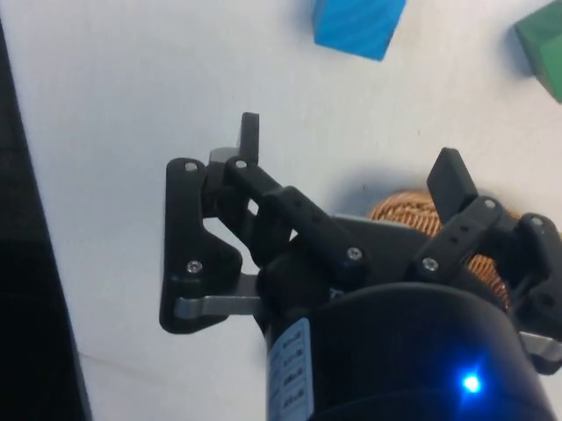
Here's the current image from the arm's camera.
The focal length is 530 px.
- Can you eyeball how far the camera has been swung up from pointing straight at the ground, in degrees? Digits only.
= 37
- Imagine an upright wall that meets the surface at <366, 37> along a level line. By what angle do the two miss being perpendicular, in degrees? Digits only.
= 2
